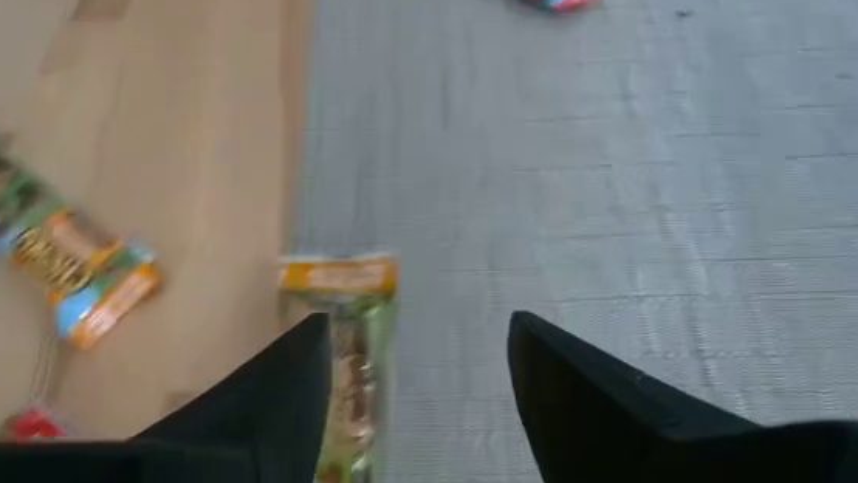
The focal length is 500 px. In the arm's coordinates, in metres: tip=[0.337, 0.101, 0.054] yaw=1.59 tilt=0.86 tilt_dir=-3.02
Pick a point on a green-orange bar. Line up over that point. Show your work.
Green-orange bar: at (352, 372)
Where the gripper would land: (429, 398)
Offset right in the picture: about -0.024 m
Offset up in the picture: about 0.005 m
Picture right, in the arm's axes = (cos(yaw), sin(yaw)) = (cos(1.59), sin(1.59)) = (-0.019, 1.000)
Picture up, in the arm's axes = (-sin(yaw), cos(yaw)) = (-1.000, -0.019)
Move = offset right * picture right + offset up * picture up = -0.024 * (-0.019, 1.000) + 0.005 * (-1.000, -0.019) = (-0.005, -0.024) m
Goal = tip + move = (0.337, 0.101) + (-0.005, -0.024) = (0.332, 0.077) m
Distance to move = sqrt((-0.005)^2 + (-0.024)^2) = 0.025 m
Lined up before moving (within 0.02 m)? 0.025 >= 0.02, so no
